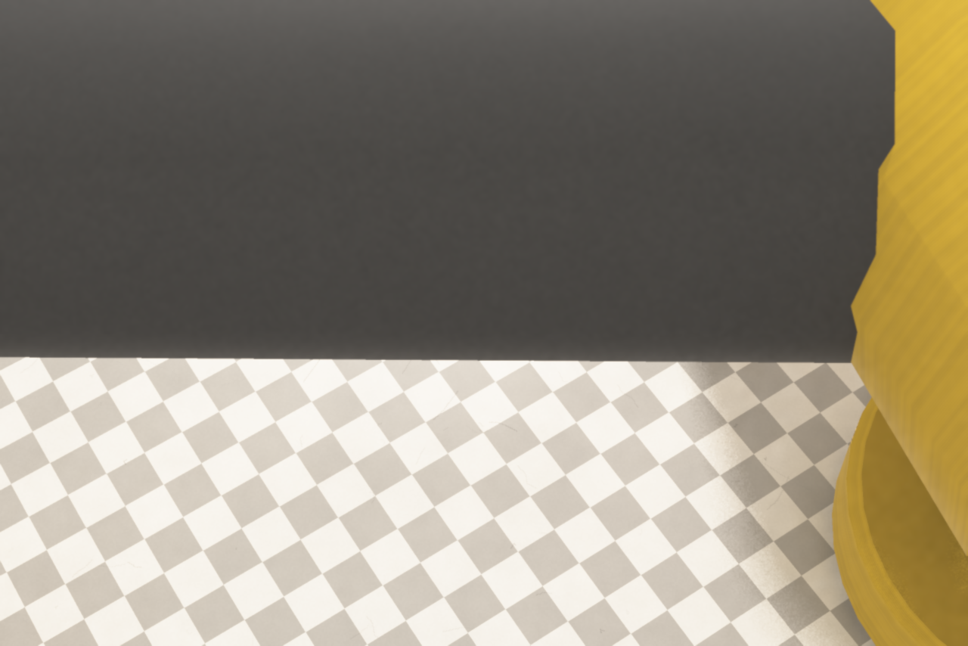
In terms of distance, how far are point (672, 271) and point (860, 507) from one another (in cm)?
24.5

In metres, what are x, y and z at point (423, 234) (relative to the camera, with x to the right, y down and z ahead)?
(-0.010, -0.015, 0.268)

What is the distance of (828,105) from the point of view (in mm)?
252

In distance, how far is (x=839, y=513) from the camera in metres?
0.504

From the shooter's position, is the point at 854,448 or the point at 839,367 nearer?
the point at 854,448

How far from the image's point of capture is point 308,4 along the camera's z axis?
0.274 m

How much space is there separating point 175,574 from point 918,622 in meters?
0.236

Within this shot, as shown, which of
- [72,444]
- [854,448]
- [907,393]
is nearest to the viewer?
[907,393]

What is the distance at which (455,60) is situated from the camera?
26.4 centimetres

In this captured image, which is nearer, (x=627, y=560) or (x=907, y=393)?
(x=907, y=393)

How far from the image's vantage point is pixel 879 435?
498mm

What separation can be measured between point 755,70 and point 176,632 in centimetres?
32.1

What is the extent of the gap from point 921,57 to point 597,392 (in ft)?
1.014

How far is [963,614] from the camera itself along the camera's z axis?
1.529ft

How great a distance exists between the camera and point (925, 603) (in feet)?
1.536

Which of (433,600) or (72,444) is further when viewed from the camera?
(72,444)

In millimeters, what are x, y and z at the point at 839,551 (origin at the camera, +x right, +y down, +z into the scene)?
(114, 73, 505)

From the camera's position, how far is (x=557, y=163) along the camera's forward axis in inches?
10.24

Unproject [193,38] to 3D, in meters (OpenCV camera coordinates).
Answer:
(-0.051, -0.050, 0.274)

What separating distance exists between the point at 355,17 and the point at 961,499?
0.425ft

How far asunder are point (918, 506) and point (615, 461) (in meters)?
0.102

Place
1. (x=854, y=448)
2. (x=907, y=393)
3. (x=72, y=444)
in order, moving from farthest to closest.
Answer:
(x=72, y=444)
(x=854, y=448)
(x=907, y=393)

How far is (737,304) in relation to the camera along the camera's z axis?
0.269 metres
